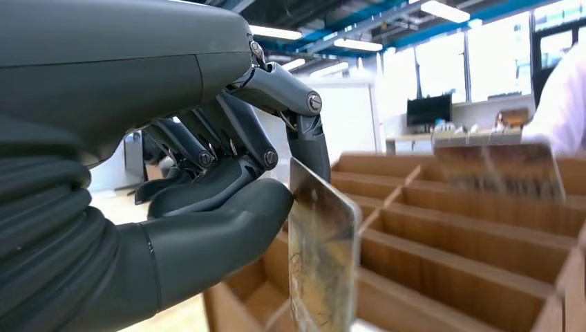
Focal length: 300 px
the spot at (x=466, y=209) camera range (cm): 16
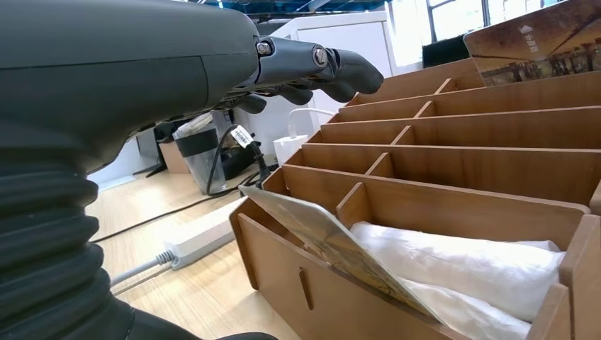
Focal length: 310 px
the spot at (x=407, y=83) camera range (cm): 23
